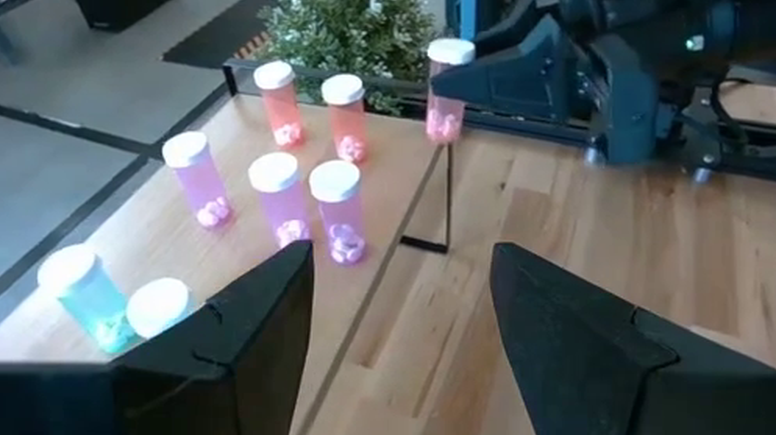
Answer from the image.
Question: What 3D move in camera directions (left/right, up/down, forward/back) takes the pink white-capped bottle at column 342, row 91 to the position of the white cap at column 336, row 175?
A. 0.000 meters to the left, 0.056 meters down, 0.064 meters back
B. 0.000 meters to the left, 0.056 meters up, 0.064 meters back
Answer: A

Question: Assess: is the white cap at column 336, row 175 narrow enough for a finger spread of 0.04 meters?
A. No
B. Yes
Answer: B

